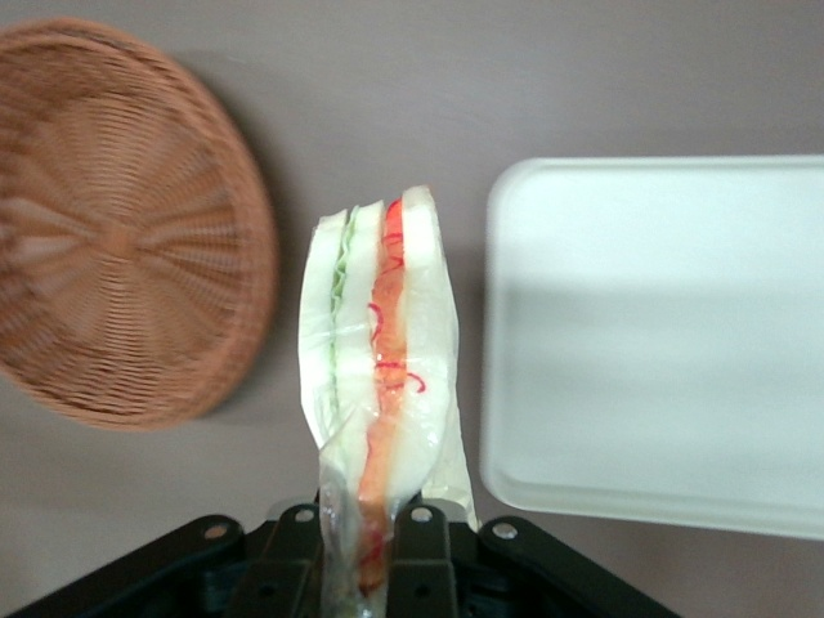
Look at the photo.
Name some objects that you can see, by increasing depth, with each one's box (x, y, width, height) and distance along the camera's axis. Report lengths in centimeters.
1. white plastic tray: [482, 157, 342, 381], 35.7 cm
2. brown wicker basket: [0, 19, 277, 411], 40.5 cm

